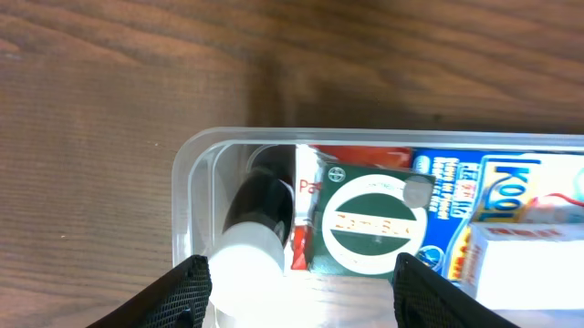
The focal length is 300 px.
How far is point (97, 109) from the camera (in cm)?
20.9
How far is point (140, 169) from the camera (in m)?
0.218
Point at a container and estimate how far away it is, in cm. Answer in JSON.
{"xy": [329, 299], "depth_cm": 24.6}
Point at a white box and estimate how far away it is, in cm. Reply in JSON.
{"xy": [524, 265], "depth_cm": 19.7}
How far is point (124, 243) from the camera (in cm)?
22.8
